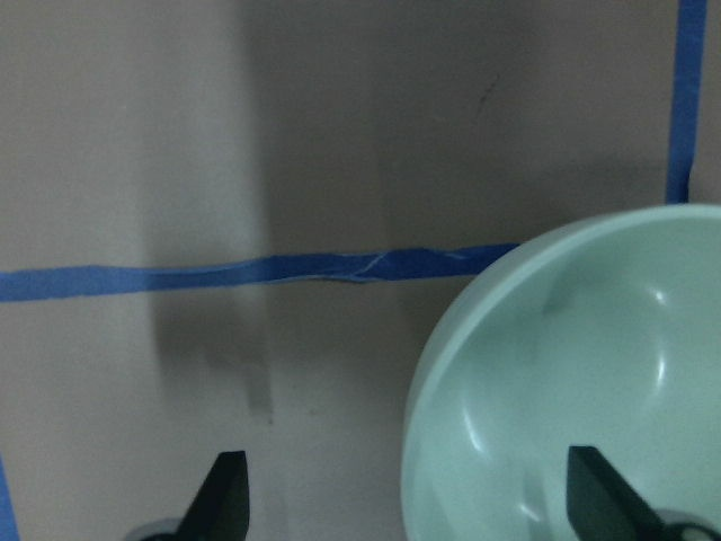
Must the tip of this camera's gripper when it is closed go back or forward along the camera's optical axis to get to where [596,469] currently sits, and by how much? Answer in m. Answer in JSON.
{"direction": "back", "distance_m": 0.031}

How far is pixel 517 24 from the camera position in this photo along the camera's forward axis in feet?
0.53

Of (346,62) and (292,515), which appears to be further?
(292,515)

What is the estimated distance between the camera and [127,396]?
0.17 meters

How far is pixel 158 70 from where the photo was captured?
6.02 inches

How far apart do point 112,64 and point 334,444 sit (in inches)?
5.53

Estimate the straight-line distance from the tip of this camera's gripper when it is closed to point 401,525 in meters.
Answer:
0.05

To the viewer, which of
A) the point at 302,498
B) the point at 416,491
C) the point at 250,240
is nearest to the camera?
the point at 416,491

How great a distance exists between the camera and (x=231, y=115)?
0.16 meters

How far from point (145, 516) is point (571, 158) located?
7.57 inches

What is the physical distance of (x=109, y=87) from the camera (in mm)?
152

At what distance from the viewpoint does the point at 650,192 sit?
7.10 inches

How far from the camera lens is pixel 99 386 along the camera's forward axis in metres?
0.17

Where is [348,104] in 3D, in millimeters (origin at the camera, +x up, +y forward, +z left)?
(52, 161, 5)

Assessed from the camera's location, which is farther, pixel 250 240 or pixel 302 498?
pixel 302 498

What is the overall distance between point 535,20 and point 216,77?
9.9 cm

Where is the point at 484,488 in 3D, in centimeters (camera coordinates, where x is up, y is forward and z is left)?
(-7.1, 17.2, -4.0)

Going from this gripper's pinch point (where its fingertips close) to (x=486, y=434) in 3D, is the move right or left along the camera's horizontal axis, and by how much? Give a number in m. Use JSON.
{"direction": "right", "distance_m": 0.029}

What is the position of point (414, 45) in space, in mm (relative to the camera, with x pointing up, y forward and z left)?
(69, 160, -15)

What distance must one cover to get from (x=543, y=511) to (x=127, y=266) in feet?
0.53

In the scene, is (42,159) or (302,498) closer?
(42,159)

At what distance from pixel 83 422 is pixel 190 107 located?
109mm

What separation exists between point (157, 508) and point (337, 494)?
6.4cm

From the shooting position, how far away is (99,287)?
0.17 meters

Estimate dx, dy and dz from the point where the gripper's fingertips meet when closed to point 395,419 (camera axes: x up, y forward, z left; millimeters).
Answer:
(5, 26, 1)

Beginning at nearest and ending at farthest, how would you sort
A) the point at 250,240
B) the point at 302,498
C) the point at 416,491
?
the point at 416,491, the point at 250,240, the point at 302,498

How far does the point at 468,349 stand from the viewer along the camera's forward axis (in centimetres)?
16.9
